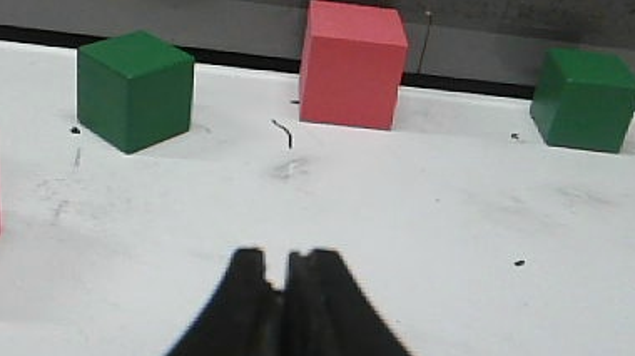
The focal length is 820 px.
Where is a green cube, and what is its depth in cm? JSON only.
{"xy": [136, 79], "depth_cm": 44.3}
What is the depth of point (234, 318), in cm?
9.9
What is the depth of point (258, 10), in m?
0.566
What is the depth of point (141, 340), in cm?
34.1
